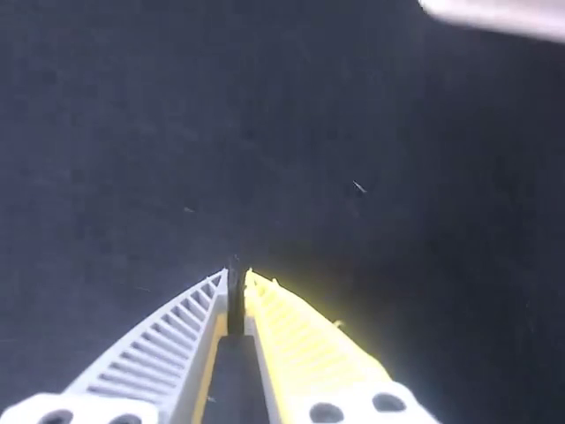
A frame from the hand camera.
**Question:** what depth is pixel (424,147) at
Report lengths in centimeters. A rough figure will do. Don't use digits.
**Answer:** sixteen centimetres

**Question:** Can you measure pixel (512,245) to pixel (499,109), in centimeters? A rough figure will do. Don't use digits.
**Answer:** five centimetres

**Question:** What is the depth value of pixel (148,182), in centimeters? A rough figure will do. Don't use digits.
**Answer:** sixteen centimetres

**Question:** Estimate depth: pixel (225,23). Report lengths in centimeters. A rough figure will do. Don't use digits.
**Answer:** seventeen centimetres

